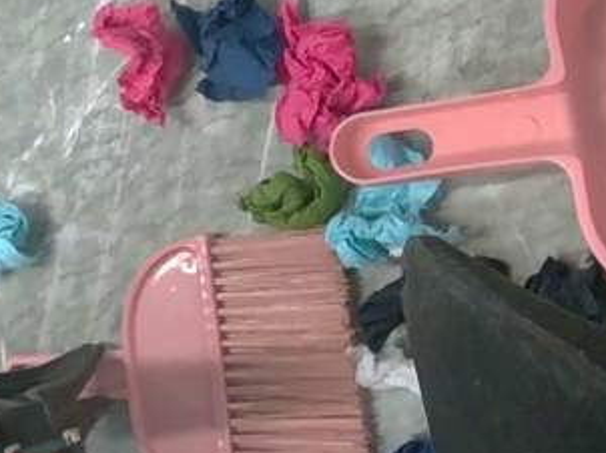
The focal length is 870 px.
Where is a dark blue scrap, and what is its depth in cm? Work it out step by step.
Pixel: (229, 33)
Edges: (220, 1), (250, 99)
Apparent size = sqrt((250 - 220)^2 + (99 - 1)^2) = 102 px
Actual size: about 4.5 cm
Distance from the camera = focal length * actual size / apparent size = 870 * 4.5 / 102 = 38.4 cm
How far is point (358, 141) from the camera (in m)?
0.319
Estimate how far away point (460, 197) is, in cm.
34.2
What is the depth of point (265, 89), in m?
0.371
